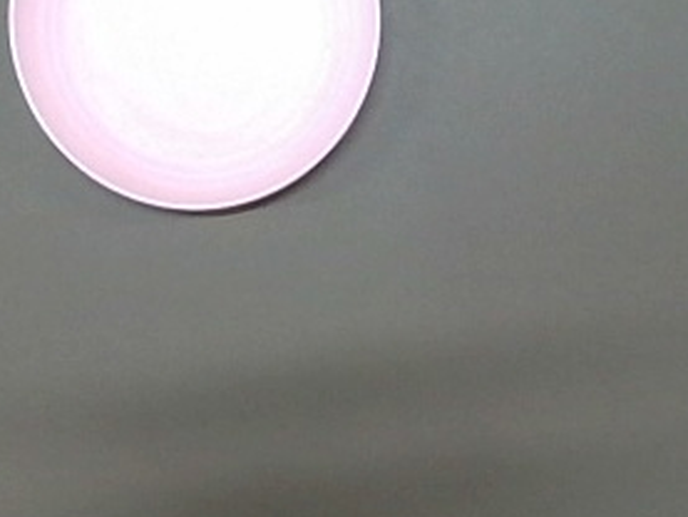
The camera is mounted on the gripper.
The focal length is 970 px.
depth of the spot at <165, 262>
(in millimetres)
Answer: Depth: 541 mm.
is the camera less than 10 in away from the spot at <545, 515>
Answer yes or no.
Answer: No
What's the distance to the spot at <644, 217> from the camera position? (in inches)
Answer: About 21.5 in.
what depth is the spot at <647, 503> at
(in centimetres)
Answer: Around 56.1 cm.
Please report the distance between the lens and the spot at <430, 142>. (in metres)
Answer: 0.539 m, roughly.
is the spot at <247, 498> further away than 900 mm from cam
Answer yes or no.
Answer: No
